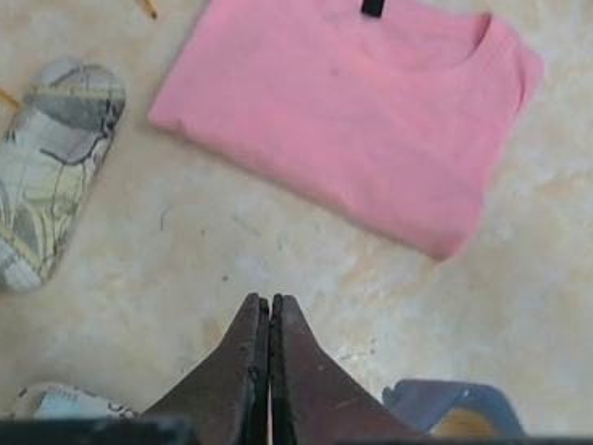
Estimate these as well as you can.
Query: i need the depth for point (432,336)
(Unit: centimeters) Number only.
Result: 42.9
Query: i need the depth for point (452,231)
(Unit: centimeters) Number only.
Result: 42.1
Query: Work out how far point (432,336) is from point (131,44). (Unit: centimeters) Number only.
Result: 29.8
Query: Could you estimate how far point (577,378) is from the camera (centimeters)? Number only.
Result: 43.6
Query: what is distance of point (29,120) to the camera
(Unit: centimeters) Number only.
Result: 38.8
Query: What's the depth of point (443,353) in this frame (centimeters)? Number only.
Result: 42.7
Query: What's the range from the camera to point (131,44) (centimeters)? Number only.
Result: 45.6
